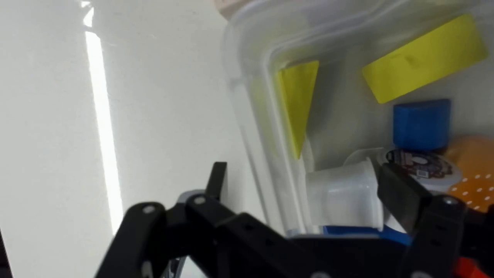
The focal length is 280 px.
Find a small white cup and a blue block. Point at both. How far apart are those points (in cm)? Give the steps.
Small white cup: pixel (340, 198), depth ≈ 19.4 cm
Blue block: pixel (421, 125), depth ≈ 19.4 cm
Difference across the image ≈ 7.4 cm
Depth difference = 19.4 - 19.4 = 0.0 cm
Distance = √(difference across the image² + depth difference²) = √(7.4² + 0.0²) = 7.4 cm
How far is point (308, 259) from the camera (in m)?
0.075
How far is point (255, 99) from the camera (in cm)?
21.3
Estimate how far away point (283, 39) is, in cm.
20.0
